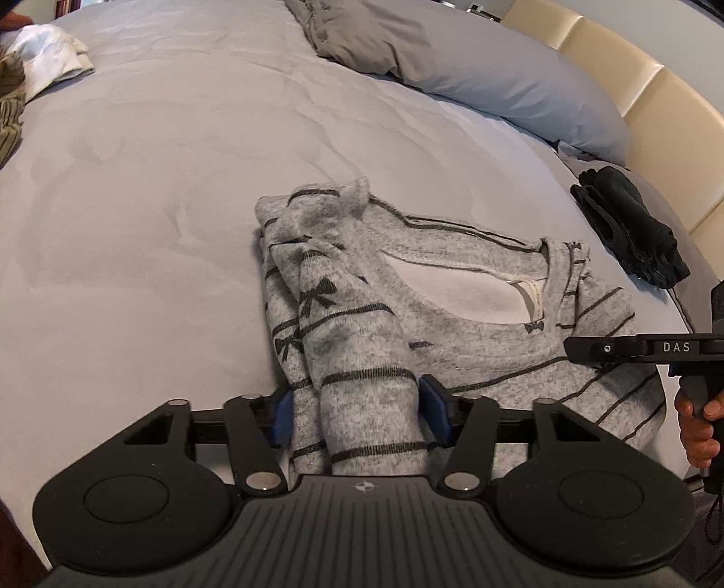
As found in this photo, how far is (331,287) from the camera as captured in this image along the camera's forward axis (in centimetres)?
12.6

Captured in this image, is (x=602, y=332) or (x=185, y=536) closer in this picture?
(x=185, y=536)

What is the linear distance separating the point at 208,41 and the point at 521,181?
0.571 meters

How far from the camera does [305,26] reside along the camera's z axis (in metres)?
0.596

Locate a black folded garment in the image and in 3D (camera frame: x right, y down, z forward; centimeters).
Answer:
(629, 226), at (44.1, -12.5, 42.1)

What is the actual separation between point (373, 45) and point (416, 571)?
0.656 metres

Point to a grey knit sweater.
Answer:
[475,339]

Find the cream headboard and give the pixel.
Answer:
[656, 91]

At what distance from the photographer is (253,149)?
254 mm

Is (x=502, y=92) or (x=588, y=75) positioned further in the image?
(x=588, y=75)

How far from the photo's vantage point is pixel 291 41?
504 millimetres

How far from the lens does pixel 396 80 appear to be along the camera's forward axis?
525 mm

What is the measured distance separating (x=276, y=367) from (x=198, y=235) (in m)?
0.096

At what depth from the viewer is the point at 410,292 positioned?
0.164 meters

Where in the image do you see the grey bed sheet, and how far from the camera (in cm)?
[159, 181], 19.7 cm

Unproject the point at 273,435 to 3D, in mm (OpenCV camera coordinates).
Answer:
(-26, 39, 91)

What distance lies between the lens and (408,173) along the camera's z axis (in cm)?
31.8

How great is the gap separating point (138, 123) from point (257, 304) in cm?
22.6

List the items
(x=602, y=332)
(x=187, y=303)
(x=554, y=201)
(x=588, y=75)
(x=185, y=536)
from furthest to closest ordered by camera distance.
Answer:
(x=588, y=75) > (x=554, y=201) > (x=602, y=332) > (x=187, y=303) > (x=185, y=536)

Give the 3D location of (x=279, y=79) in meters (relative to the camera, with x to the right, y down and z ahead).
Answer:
(-0.110, -0.290, 0.361)

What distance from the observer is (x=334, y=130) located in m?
0.320
